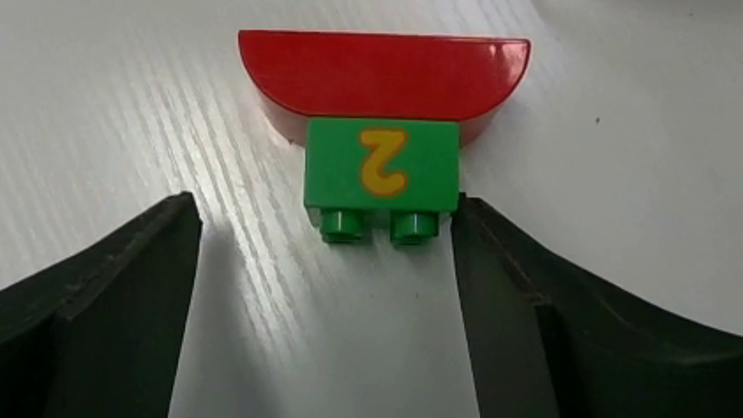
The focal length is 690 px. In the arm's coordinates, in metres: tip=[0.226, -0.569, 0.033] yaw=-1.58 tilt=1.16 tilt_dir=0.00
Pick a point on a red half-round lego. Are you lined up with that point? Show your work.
Red half-round lego: at (309, 74)
Where the gripper would land if it went straight down: (323, 215)
Error right in the picture ≈ -0.002 m
Error up in the picture ≈ 0.029 m
Picture right, in the arm's axes = (cos(yaw), sin(yaw)) = (cos(-1.58), sin(-1.58)) = (-0.009, -1.000)
Picture up, in the arm's axes = (-sin(yaw), cos(yaw)) = (1.000, -0.009)
Move = error right × picture right + error up × picture up = -0.002 × (-0.009, -1.000) + 0.029 × (1.000, -0.009) = (0.029, 0.002) m
Target = tip + move = (0.226, -0.569) + (0.029, 0.002) = (0.255, -0.567) m
Length of the move = √(0.029² + 0.002²) = 0.029 m
Lined up (within 0.02 m)? 0.029 ≥ 0.02, so no
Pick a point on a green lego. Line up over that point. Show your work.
Green lego: at (373, 171)
Where the gripper would land if it went straight down: (323, 215)
Error right in the picture ≈ 0.011 m
Error up in the picture ≈ 0.007 m
Picture right, in the arm's axes = (cos(yaw), sin(yaw)) = (cos(-1.58), sin(-1.58)) = (-0.009, -1.000)
Picture up, in the arm's axes = (-sin(yaw), cos(yaw)) = (1.000, -0.009)
Move = error right × picture right + error up × picture up = 0.011 × (-0.009, -1.000) + 0.007 × (1.000, -0.009) = (0.007, -0.011) m
Target = tip + move = (0.226, -0.569) + (0.007, -0.011) = (0.233, -0.580) m
Length of the move = √(0.007² + (-0.011)²) = 0.013 m
Lined up already (within 0.02 m)? 0.013 < 0.02, so yes
